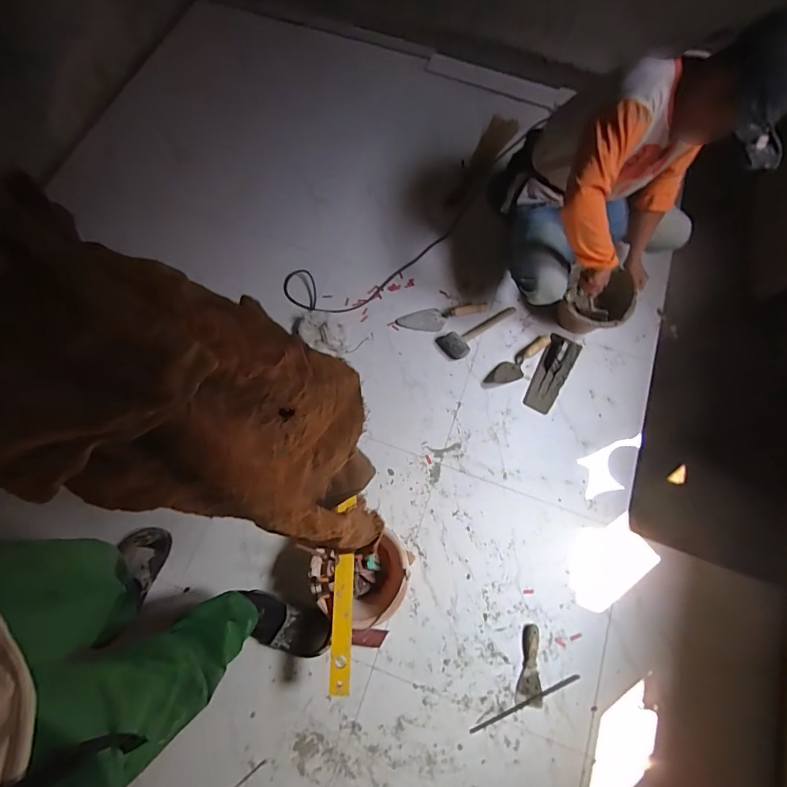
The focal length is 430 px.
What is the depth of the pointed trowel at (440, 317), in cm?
151.8
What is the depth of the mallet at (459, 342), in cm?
150.1
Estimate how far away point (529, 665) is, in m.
1.177
